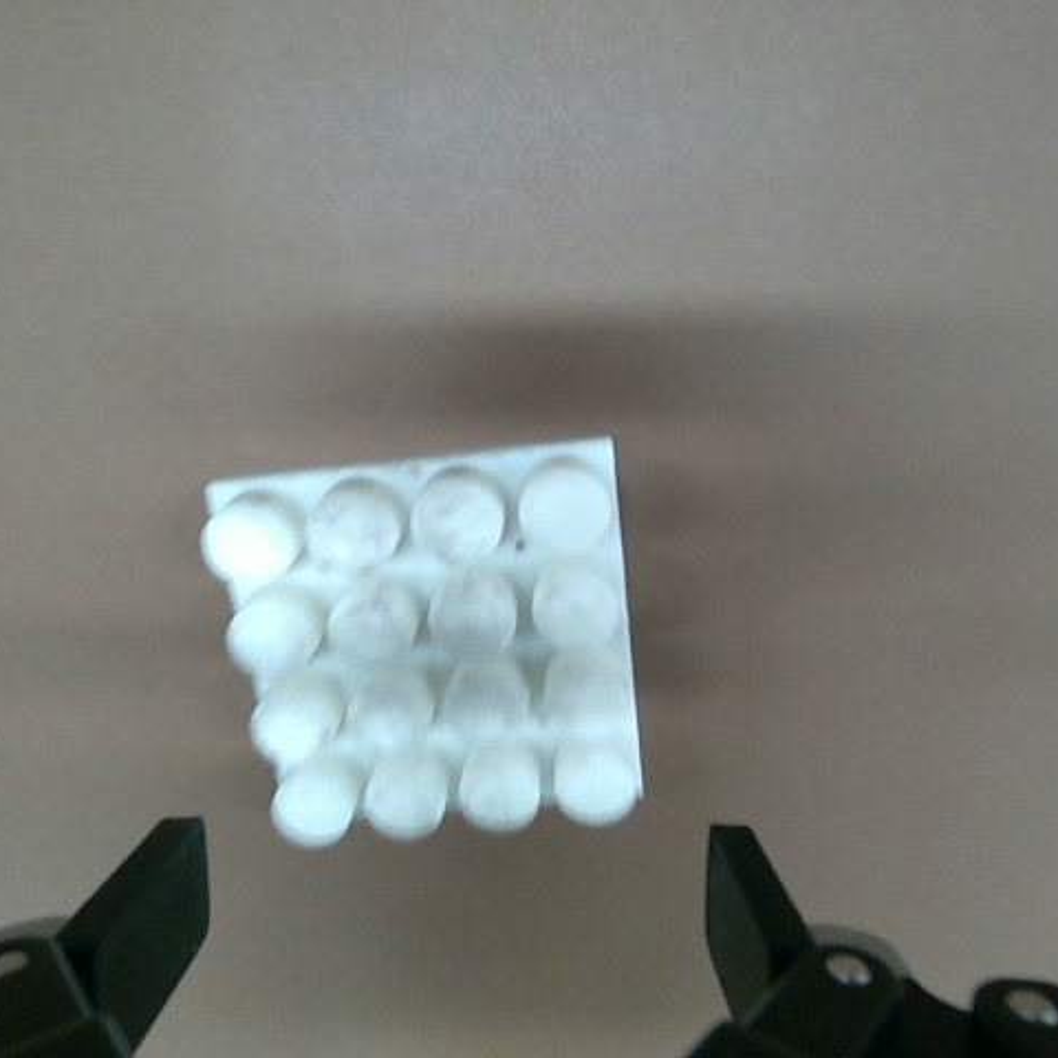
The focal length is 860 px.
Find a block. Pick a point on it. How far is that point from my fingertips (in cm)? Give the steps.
Where the fingertips would meet: at (465, 843), depth ~ 16.4 cm
Block: at (430, 640), depth ~ 27.6 cm
Forward = object depth - fingertip depth = 27.6 - 16.4 = 11.2 cm
Right of the fingertips ~ -1.8 cm
Down from the fingertips ~ -2.5 cm
Straight-line distance = sqrt(forward**2 + right**2 + down**2) = sqrt(11.2**2 + (-1.8)**2 + (-2.5)**2) = 11.6 cm
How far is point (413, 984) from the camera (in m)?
0.328
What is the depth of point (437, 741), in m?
0.288
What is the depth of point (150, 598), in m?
0.284
